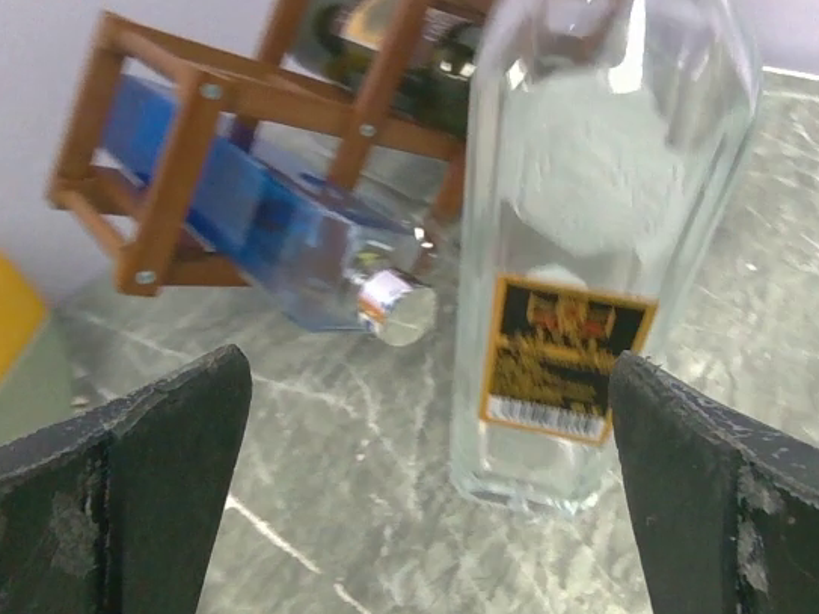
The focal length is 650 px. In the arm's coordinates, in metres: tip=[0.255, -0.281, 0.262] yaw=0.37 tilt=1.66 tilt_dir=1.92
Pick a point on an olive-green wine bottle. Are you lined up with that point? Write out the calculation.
Olive-green wine bottle: pixel (346, 12)
Where the gripper would land if lowered vertically: below the picture
Offset right in the picture ~ -0.084 m
Offset up in the picture ~ 0.368 m
Picture right, in the arm's axes = (cos(yaw), sin(yaw)) = (cos(0.37), sin(0.37)) = (0.932, 0.362)
Picture up, in the arm's axes = (-sin(yaw), cos(yaw)) = (-0.362, 0.932)
Move = offset right * picture right + offset up * picture up = -0.084 * (0.932, 0.362) + 0.368 * (-0.362, 0.932) = (-0.212, 0.313) m
Target = tip + move = (0.255, -0.281) + (-0.212, 0.313) = (0.043, 0.032) m
Length of the move = sqrt((-0.212)**2 + 0.313**2) = 0.378 m
Lined up (within 0.02 m)? 0.378 >= 0.02, so no
